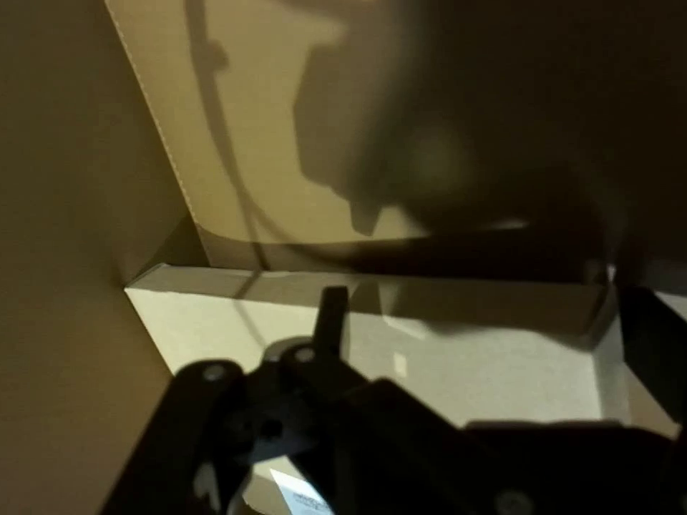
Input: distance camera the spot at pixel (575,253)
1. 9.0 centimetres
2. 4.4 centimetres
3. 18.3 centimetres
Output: 3
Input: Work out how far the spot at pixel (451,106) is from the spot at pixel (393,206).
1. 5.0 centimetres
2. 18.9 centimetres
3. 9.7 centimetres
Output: 1
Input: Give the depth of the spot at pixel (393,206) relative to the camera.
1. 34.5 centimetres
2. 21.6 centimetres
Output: 2
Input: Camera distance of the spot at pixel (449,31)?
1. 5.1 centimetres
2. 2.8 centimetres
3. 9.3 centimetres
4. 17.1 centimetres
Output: 4
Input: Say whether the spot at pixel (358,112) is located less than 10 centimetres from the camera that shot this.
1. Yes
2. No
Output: 2
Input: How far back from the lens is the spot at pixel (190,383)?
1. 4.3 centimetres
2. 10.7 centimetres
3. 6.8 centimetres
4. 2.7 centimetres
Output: 2
